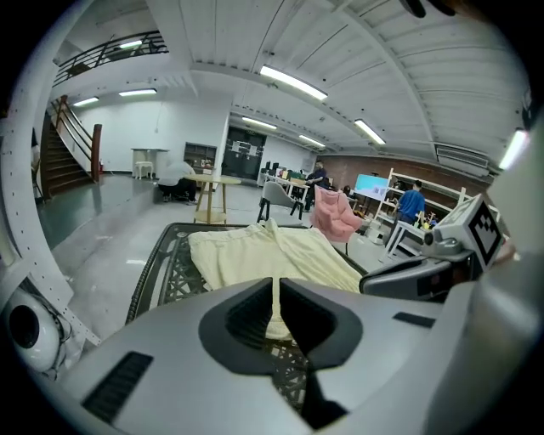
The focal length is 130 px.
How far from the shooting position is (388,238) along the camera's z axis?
104.45 inches

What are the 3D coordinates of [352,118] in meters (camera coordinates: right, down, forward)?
(2.063, -2.664, 2.613)

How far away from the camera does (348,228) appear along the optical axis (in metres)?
1.643

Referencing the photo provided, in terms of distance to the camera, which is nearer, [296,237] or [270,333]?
[270,333]

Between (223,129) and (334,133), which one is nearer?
(223,129)

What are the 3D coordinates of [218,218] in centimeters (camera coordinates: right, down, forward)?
(-64.0, 0.6, 141.0)

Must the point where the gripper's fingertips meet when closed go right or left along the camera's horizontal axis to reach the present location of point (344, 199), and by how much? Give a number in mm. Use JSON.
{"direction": "right", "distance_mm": 1174}

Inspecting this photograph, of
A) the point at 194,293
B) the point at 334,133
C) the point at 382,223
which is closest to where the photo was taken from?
the point at 194,293

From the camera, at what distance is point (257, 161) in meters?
5.246

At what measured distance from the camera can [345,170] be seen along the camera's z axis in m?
4.961

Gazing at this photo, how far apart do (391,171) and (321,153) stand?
350.9 centimetres

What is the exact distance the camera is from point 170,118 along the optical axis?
234.4cm

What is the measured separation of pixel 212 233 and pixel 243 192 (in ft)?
13.446

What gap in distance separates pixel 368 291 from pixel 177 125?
4423 millimetres

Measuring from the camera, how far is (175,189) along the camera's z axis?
6.699ft

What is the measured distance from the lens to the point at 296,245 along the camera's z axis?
44.9cm

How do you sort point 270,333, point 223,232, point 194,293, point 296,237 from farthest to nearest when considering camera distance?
1. point 296,237
2. point 223,232
3. point 194,293
4. point 270,333

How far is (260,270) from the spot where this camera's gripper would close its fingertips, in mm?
212

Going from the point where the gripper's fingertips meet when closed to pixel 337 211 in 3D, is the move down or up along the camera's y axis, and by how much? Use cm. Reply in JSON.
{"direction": "up", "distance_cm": 15.7}

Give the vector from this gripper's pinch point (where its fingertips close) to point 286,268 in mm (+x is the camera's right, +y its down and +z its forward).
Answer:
(22, 81, 223)

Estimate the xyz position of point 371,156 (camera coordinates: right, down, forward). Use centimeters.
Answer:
(361.8, -232.1, 391.7)

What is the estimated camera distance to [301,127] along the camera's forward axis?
429.2cm

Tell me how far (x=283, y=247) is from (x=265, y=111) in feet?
16.043

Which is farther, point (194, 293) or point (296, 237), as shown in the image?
point (296, 237)

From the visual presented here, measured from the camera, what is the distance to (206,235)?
0.353 m

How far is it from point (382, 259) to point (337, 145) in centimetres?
525.5

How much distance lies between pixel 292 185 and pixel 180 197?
2697mm
